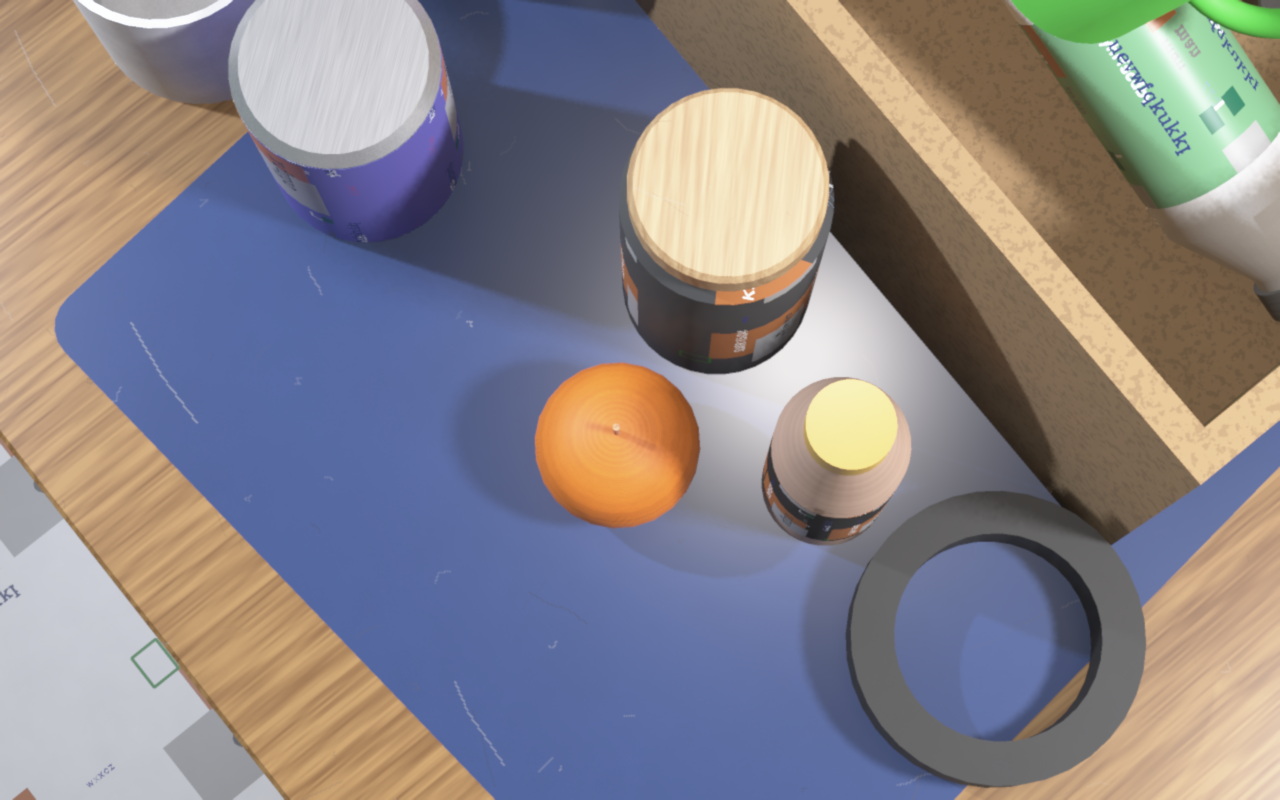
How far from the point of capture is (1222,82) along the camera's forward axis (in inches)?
33.79

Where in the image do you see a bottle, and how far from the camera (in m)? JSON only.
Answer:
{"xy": [834, 460], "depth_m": 0.793}

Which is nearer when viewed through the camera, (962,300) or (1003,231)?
(1003,231)

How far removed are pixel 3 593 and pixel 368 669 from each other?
928mm

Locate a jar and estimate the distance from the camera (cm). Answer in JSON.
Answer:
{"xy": [722, 229], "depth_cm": 79.1}

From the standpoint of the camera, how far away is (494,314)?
3.063ft

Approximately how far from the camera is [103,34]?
0.896 metres

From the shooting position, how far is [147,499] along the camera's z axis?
0.921 m

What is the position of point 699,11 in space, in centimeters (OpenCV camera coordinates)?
(2.2, -14.1, 88.2)

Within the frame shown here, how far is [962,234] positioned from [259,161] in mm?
301

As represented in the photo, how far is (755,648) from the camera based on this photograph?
2.984 feet

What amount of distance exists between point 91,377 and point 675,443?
0.231 meters

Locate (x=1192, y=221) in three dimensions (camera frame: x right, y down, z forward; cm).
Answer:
(20.0, -6.5, 87.9)

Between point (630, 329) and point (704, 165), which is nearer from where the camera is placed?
point (704, 165)

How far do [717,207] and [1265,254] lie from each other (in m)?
0.224

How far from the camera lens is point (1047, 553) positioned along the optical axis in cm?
90.3

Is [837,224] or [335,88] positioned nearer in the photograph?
[335,88]

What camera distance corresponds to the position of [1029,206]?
0.938 m

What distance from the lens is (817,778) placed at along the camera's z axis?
0.900m
